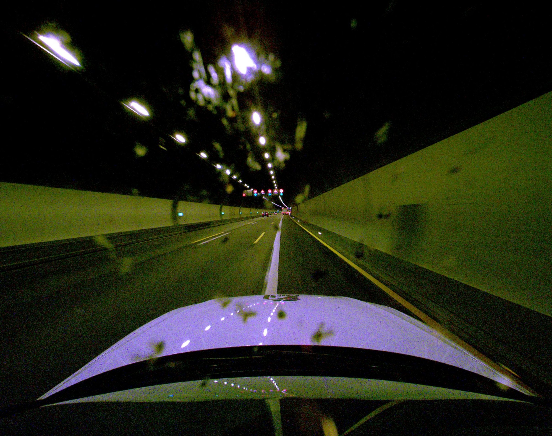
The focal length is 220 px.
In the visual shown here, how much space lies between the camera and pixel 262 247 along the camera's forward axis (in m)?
9.59

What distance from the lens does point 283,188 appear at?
166 ft

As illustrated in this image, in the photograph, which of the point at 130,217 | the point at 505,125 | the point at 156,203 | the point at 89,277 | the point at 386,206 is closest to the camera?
the point at 505,125

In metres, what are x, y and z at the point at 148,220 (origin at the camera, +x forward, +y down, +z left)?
(21.63, 0.23, 12.36)

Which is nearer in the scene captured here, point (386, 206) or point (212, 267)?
point (212, 267)

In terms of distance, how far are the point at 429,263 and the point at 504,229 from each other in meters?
1.82

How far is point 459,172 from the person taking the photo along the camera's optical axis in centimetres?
456

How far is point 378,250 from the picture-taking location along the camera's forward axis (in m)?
7.87

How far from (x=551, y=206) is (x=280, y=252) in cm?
660

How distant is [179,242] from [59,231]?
26.3ft

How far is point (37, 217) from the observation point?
470 inches

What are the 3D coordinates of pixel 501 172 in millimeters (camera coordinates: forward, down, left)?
(3682, -768, -3829)

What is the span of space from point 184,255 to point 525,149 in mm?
8736

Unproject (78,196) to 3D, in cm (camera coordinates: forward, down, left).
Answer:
(1420, -137, 1254)

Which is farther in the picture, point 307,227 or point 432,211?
point 307,227

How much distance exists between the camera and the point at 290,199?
2634 inches

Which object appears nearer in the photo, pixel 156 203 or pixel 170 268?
pixel 170 268

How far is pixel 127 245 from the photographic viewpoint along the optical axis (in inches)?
405

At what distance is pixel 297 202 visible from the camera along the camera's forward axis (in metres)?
51.5

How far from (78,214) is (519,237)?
64.9 feet

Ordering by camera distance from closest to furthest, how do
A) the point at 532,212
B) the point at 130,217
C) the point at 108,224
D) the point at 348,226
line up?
the point at 532,212 < the point at 348,226 < the point at 108,224 < the point at 130,217

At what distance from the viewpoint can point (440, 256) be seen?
494 centimetres

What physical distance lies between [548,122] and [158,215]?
26119 millimetres
